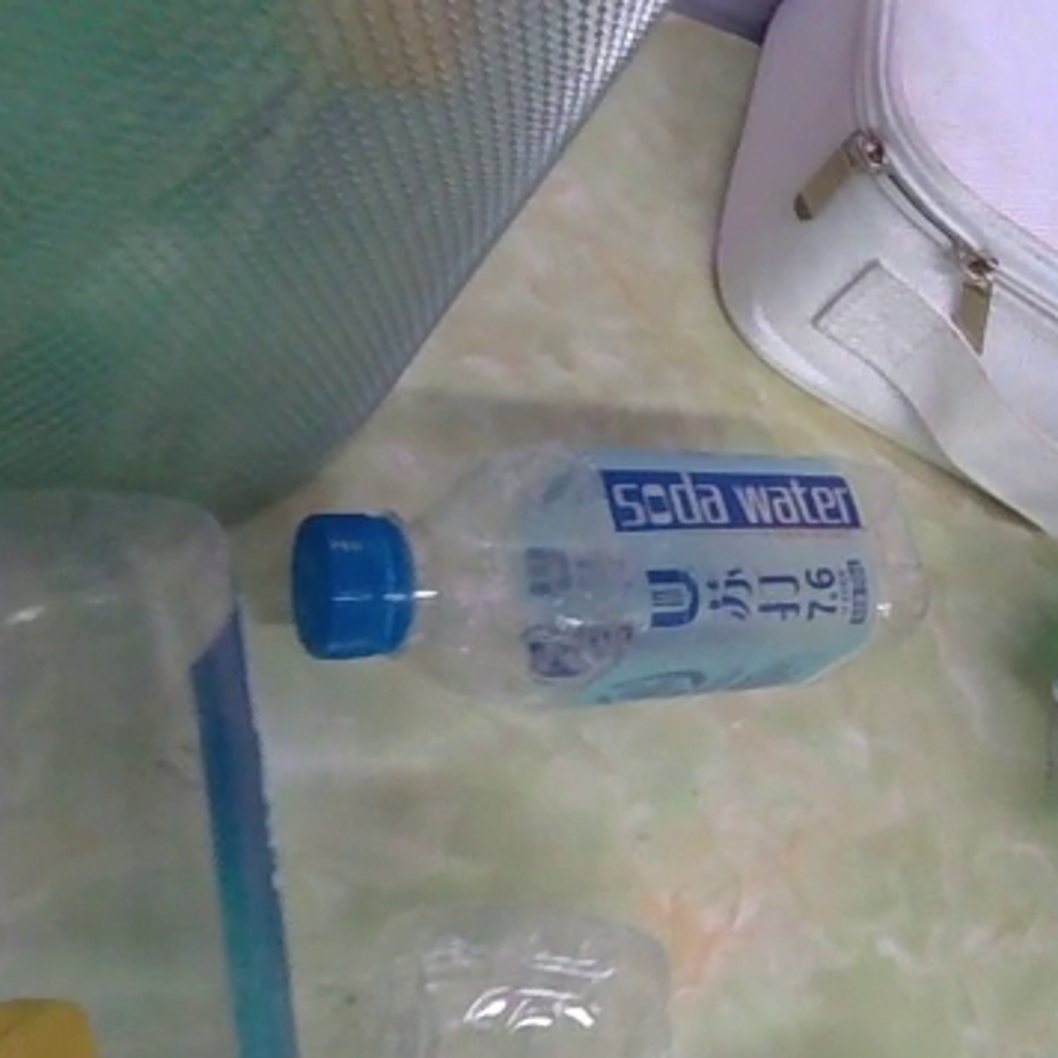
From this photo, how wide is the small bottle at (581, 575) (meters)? I'd put it at 0.06 meters.
